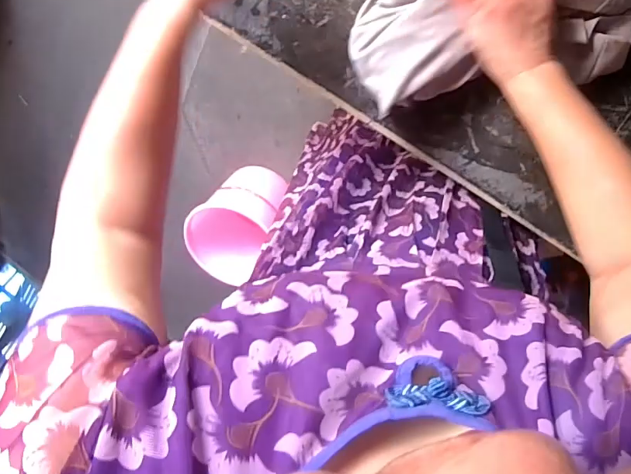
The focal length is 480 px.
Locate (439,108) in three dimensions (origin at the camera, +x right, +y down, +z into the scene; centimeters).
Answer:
(14.2, -14.6, 52.4)

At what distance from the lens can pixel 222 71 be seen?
1.390 meters

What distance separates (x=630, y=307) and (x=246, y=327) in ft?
0.833

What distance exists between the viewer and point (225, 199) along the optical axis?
4.463 feet

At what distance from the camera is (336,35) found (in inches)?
19.53

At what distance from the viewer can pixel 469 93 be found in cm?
50.4

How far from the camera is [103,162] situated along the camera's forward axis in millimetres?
337

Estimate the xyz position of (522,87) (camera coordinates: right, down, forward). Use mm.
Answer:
(190, -134, 397)

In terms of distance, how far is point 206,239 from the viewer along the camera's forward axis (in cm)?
138.9

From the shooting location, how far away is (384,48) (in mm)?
457

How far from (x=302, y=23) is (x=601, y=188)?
1.174ft

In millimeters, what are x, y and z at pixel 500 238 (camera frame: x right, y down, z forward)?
(204, 5, 507)

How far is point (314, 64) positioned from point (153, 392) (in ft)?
1.359

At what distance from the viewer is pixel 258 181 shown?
55.94 inches

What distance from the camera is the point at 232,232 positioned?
4.477ft
